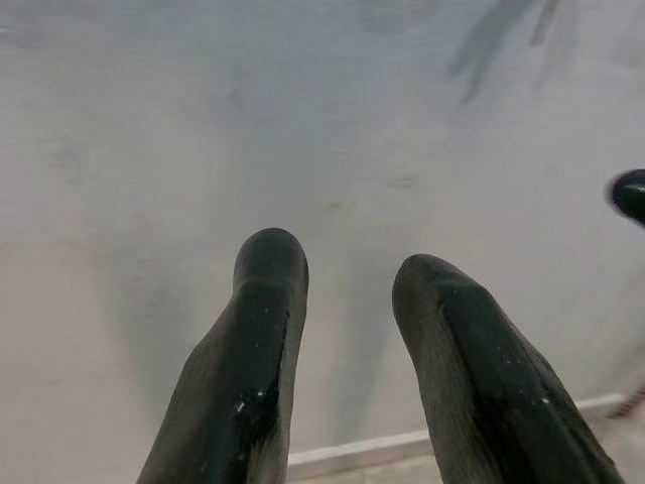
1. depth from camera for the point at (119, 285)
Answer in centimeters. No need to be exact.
about 40 cm
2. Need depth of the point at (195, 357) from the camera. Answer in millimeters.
about 63 mm
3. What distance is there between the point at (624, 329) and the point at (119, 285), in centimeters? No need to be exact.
about 88 cm
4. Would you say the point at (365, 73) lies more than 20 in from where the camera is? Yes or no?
no
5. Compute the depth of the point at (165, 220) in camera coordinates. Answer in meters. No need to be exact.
about 0.37 m
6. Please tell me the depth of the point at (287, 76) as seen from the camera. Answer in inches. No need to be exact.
about 12 in
